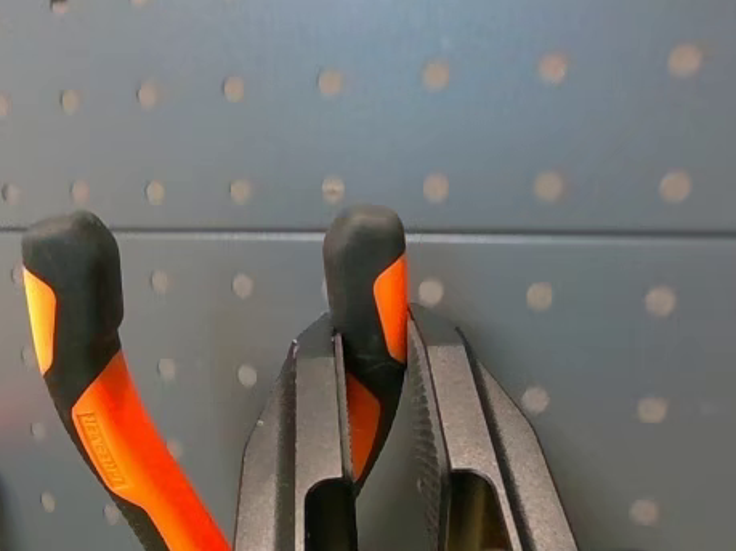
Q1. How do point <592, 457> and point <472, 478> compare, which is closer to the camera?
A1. point <472, 478>

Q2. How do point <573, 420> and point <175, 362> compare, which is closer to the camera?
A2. point <573, 420>

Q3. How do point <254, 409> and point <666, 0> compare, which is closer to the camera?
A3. point <666, 0>

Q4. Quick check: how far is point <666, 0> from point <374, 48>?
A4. 5.8 cm

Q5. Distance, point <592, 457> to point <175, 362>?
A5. 10.7 cm

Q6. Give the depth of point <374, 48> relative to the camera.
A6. 14.0 cm

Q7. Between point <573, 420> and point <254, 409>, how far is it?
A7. 8.0 cm

